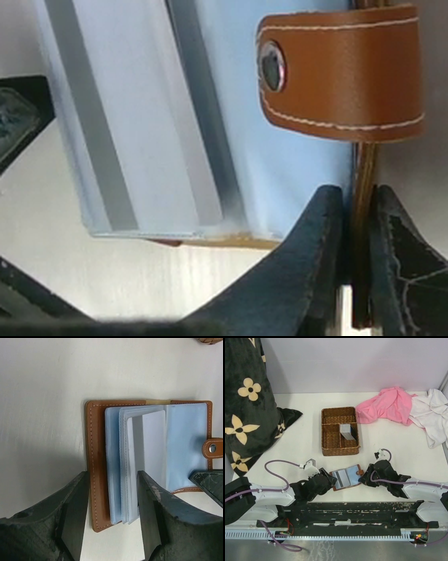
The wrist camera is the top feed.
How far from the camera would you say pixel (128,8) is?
186 mm
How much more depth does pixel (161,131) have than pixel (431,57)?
53 mm
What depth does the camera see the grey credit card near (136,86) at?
193 mm
